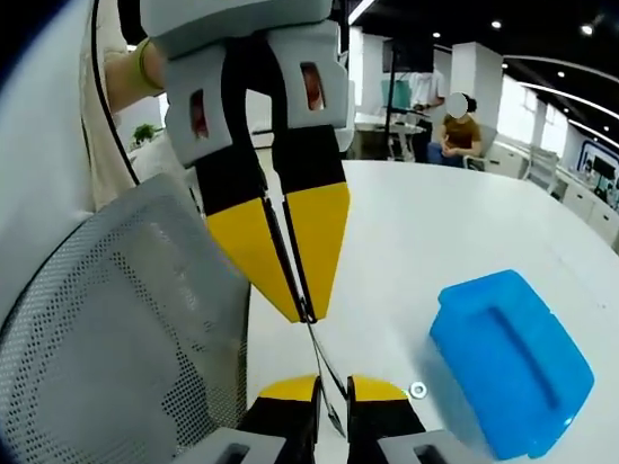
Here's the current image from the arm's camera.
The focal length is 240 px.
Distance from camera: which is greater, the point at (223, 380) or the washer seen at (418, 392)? The point at (223, 380).
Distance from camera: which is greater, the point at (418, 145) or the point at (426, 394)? The point at (418, 145).
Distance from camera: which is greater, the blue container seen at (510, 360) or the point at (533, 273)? The point at (533, 273).
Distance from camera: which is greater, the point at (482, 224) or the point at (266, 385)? The point at (482, 224).
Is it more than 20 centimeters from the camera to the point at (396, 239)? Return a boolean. True
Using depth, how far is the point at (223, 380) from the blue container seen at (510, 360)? 28.0 centimeters.
